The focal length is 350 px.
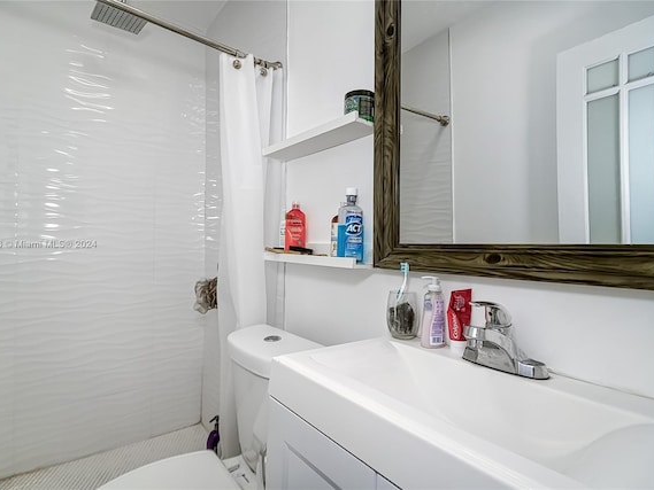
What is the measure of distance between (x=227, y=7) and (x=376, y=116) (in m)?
1.46

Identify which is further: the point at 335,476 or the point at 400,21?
the point at 400,21

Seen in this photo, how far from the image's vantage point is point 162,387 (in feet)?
6.18

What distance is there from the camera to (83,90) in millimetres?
1664

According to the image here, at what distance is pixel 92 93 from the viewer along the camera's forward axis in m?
1.69

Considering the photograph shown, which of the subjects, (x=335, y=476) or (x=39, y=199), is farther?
(x=39, y=199)

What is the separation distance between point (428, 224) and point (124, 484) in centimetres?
107

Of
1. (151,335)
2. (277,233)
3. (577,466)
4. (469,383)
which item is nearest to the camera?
(577,466)

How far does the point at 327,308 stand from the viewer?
121cm

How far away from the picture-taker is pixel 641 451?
476mm

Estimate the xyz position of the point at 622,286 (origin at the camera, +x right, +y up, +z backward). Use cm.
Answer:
(46, -6, -56)

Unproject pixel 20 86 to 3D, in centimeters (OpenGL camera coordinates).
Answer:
(-137, 71, -152)

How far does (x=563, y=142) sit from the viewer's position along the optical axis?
2.20 feet

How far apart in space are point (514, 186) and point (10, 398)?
82.7 inches

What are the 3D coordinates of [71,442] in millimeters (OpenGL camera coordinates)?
(-1219, -944, -1629)

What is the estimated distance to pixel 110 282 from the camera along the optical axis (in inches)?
68.1

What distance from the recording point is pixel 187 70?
1980 millimetres

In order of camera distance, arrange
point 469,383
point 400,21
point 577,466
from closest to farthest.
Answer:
point 577,466, point 469,383, point 400,21

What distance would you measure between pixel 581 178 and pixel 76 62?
82.2 inches

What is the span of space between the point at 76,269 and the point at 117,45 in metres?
1.15

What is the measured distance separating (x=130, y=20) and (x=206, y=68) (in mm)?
692

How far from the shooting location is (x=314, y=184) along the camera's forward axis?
1.31 m
